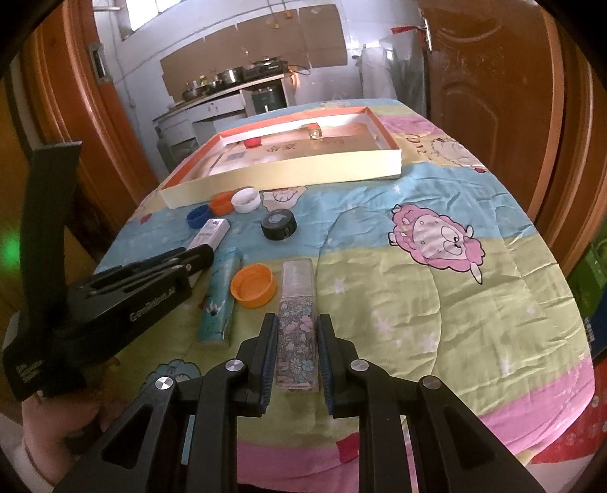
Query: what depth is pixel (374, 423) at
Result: Roughly 48mm from the viewpoint.
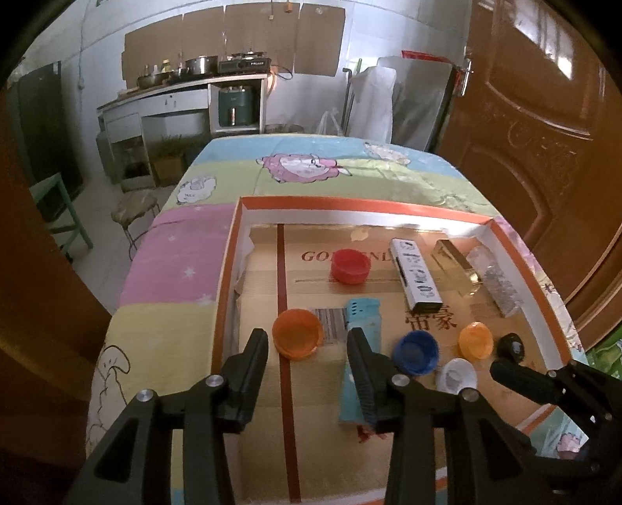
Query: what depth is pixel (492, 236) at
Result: Roughly 239mm from the viewpoint.
